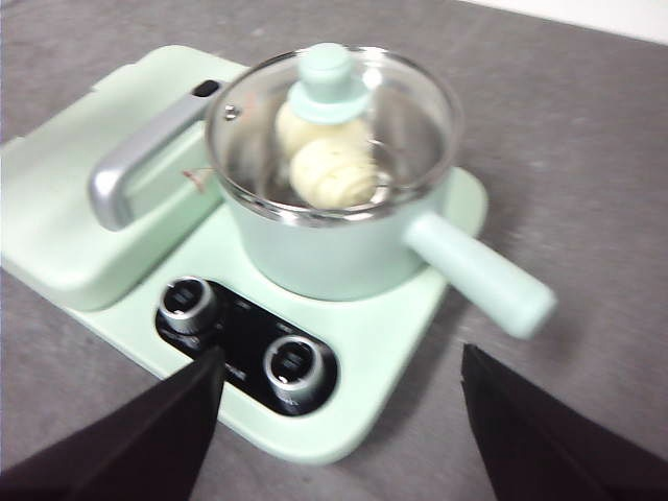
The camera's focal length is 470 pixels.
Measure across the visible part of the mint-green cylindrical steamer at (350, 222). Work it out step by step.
Physical size ≈ 13.8 cm
Edges: (259, 267), (448, 174)
Size in pixels = √((448 - 259)² + (267 - 174)²) = 211 px
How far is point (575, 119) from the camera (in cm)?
49.7
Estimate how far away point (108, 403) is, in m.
0.335
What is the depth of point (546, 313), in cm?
23.8
